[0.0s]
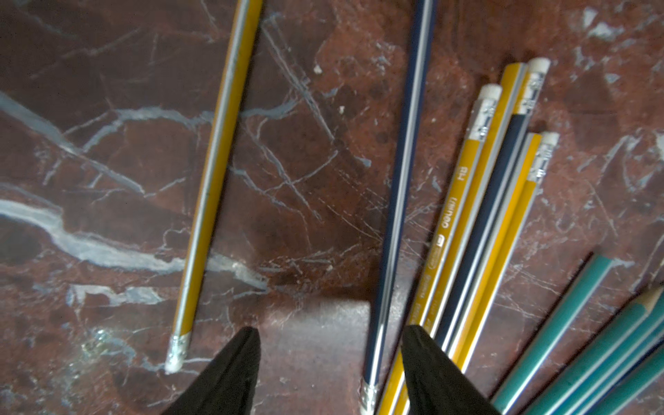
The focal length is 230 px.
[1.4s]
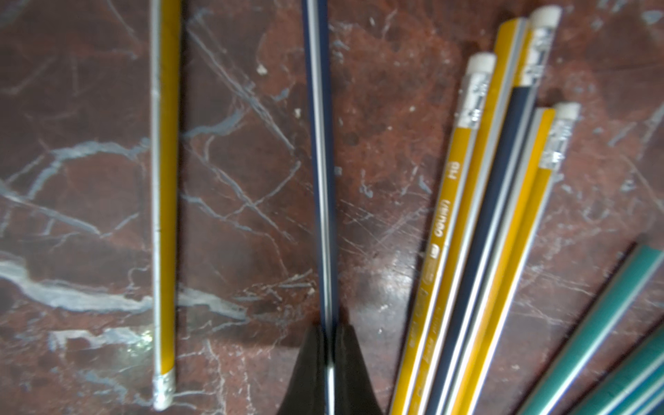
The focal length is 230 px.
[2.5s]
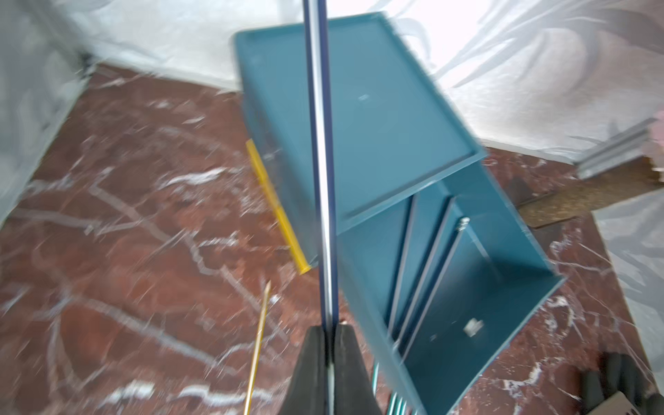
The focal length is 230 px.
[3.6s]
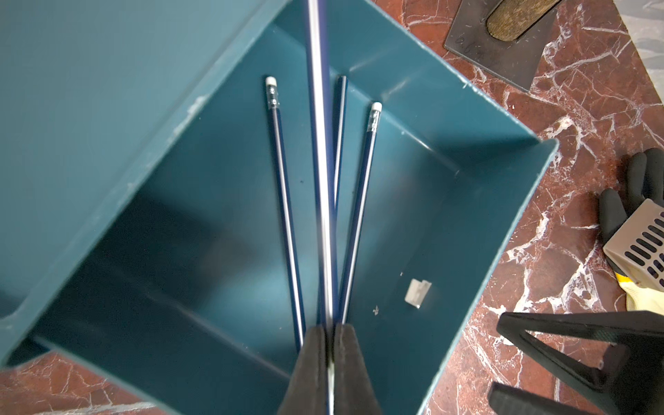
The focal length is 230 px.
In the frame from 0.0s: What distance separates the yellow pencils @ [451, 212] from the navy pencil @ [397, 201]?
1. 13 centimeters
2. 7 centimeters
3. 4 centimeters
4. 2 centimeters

4

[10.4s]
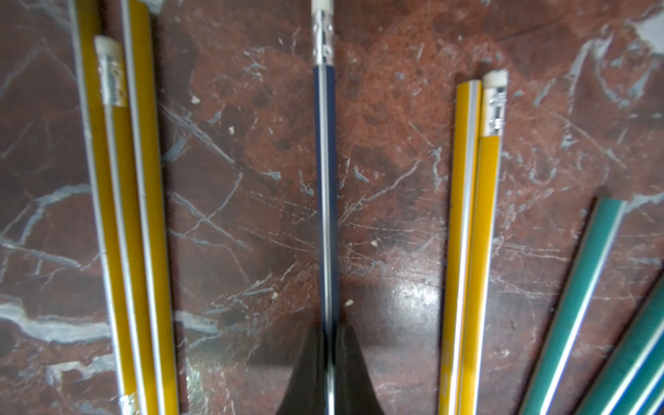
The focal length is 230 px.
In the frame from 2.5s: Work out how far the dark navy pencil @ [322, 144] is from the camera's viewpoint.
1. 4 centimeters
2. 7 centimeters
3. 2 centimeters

2

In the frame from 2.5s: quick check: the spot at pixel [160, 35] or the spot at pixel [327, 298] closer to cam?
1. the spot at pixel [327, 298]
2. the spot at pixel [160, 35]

1

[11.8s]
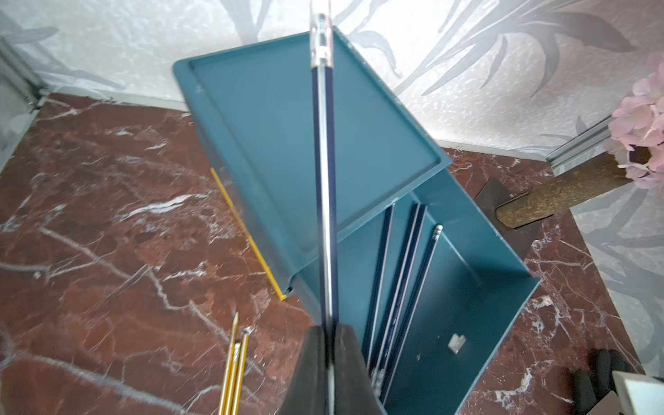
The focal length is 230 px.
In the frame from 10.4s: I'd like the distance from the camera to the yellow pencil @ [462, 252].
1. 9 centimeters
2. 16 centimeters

1

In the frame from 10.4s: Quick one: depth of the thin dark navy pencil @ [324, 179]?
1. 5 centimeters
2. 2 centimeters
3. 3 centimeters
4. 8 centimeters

4

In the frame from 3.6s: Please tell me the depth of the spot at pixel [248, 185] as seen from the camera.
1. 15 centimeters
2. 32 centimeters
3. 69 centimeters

1

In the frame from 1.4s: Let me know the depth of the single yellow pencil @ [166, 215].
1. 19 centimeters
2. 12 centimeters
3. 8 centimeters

3

